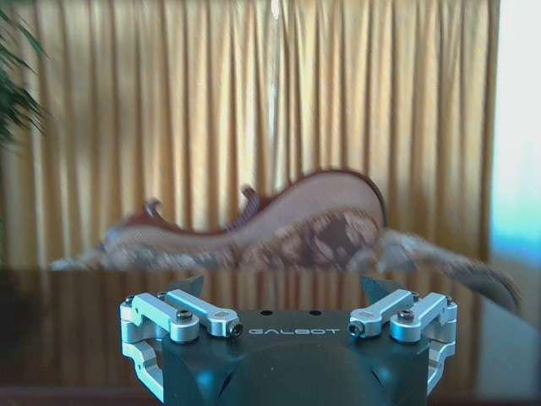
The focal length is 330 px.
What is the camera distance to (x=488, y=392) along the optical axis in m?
0.34

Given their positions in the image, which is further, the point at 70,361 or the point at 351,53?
the point at 351,53

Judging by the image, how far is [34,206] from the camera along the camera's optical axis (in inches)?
98.12

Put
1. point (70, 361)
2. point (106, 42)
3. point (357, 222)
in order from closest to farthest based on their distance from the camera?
point (70, 361) < point (357, 222) < point (106, 42)

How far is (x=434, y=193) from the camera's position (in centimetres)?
247.3

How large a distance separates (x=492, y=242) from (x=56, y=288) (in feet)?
7.66

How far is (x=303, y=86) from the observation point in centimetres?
244.6

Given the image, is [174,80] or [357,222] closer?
[357,222]

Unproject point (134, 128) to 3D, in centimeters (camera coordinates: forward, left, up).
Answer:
(246.5, 98.8, 57.1)

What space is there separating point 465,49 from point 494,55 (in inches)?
7.89

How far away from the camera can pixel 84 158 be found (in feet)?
8.14

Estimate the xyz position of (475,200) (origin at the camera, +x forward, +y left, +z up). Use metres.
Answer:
(2.460, -1.563, 0.039)

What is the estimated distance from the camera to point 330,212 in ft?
5.56

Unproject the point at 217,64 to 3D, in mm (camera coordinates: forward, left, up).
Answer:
(2419, 361, 1032)

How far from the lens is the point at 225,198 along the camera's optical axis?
8.171ft

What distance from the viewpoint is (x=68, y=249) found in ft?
8.23

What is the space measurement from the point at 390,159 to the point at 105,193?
2170 millimetres

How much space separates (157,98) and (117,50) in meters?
0.45

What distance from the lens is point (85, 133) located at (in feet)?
8.09

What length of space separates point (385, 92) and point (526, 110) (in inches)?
35.53

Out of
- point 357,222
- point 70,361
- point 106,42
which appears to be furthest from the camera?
point 106,42

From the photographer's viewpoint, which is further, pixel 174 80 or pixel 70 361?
pixel 174 80

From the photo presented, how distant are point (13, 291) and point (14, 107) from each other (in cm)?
189.6
